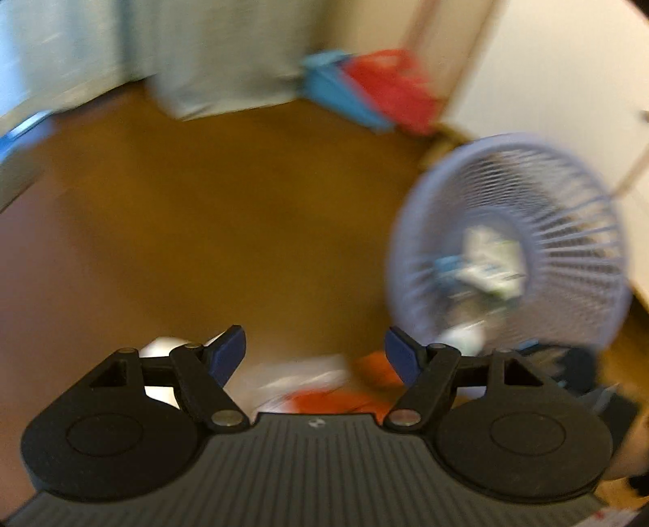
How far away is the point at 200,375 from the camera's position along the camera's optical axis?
81 mm

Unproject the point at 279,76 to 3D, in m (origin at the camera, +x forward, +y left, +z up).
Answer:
(0.580, 0.106, 0.445)

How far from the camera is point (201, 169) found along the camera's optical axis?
0.461 m

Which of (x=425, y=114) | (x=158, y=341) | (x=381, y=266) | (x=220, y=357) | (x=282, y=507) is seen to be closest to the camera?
(x=282, y=507)

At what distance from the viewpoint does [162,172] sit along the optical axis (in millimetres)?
439

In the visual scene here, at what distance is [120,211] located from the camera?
380 millimetres

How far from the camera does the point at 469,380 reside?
0.088 metres

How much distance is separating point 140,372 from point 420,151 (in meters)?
0.723

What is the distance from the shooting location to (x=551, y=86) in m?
0.333

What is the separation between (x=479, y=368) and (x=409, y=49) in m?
0.809

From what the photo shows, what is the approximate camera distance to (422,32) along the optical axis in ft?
1.834

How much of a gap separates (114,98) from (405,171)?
2.427ft

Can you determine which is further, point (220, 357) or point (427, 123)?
point (427, 123)

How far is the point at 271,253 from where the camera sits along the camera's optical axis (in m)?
0.406

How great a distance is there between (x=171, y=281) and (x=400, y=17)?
780mm

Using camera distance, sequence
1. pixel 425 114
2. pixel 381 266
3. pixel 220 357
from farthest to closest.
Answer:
pixel 425 114 > pixel 381 266 > pixel 220 357

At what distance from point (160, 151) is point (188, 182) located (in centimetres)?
11.8

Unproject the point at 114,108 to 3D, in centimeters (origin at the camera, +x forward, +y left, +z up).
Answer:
(51.4, 50.6, 39.3)

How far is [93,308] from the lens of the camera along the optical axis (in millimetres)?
298

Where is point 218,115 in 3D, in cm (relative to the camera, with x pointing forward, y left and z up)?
(55.8, 23.0, 33.6)

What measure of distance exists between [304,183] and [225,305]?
0.253 m

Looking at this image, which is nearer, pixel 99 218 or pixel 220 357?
pixel 220 357

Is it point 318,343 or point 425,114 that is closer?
point 318,343
